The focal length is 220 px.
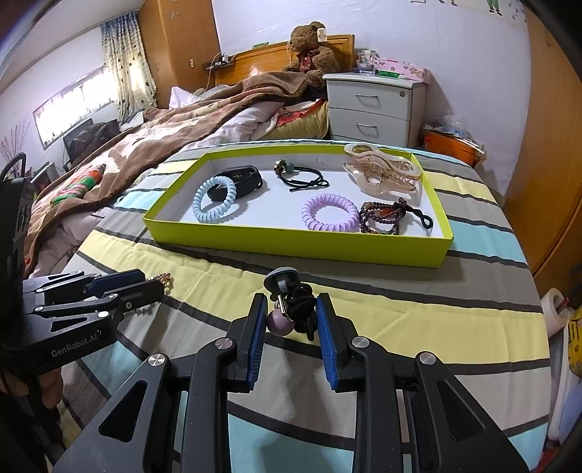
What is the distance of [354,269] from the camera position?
0.164 m

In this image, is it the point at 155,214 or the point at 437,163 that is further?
the point at 437,163

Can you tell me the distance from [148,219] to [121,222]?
0.428 feet

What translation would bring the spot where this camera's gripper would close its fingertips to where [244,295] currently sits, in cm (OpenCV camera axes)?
(-3.4, 0.1, 3.1)

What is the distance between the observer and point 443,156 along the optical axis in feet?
0.951

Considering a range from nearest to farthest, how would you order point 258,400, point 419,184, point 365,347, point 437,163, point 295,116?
point 365,347, point 258,400, point 419,184, point 437,163, point 295,116

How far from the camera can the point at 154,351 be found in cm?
13.0

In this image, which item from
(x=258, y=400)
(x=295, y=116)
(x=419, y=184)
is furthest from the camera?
(x=295, y=116)

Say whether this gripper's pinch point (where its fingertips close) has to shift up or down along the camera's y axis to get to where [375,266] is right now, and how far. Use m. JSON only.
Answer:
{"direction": "up", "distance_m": 0.019}

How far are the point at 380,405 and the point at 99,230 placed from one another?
1.289 feet

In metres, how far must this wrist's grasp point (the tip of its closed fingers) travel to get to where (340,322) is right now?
0.043

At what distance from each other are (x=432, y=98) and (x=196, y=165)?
127.3 cm

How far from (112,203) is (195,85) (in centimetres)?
184.9

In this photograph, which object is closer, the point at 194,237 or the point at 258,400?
the point at 258,400

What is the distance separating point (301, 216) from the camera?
0.211 metres

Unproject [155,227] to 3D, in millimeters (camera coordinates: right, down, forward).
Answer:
(-131, -16, 191)

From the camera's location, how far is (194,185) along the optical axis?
0.271 meters

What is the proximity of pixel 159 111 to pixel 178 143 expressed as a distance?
4.588 ft

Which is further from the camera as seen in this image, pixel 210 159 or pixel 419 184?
pixel 210 159

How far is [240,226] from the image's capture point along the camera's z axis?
16.2cm

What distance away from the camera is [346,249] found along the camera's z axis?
157mm

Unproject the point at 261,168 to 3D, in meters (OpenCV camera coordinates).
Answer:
(-0.037, -0.102, 0.287)

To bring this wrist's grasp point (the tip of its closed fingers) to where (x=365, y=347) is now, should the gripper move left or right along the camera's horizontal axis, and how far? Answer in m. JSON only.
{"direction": "right", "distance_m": 0.027}

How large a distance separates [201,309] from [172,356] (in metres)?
0.043

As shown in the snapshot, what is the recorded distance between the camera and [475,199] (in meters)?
0.206

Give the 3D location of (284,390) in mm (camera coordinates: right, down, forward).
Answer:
(-3, 85, 110)

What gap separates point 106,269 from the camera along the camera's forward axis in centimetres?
19.6
